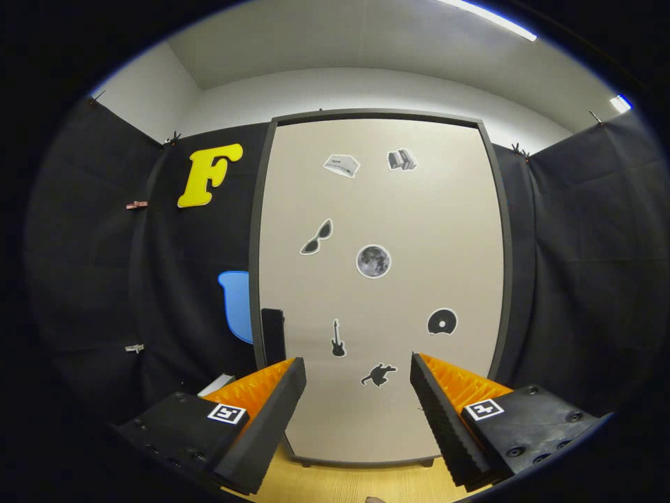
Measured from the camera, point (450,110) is 0.775 metres away.
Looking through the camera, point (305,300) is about 0.285 metres away.
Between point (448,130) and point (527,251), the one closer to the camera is point (448,130).
